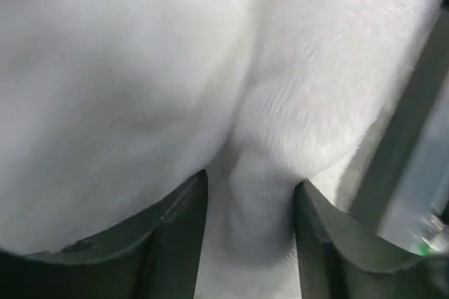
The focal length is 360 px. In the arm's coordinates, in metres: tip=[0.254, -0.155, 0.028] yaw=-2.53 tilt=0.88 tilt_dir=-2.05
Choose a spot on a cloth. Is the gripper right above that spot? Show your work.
Cloth: pixel (149, 50)
Going straight down, the gripper lands at: (249, 182)
Error right in the image: about -0.026 m
Error up in the image: about 0.056 m
Image right, in the arm's axes = (cos(yaw), sin(yaw)) = (cos(-2.53), sin(-2.53)) = (-0.819, -0.574)
Image up, in the arm's axes = (-sin(yaw), cos(yaw)) = (0.574, -0.819)
Move = error right * image right + error up * image up = -0.026 * (-0.819, -0.574) + 0.056 * (0.574, -0.819) = (0.053, -0.031) m
Target = tip + move = (0.254, -0.155) + (0.053, -0.031) = (0.307, -0.186) m
Length of the move = sqrt(0.053^2 + (-0.031)^2) = 0.061 m
Lined up (within 0.02 m)? 0.061 >= 0.02, so no
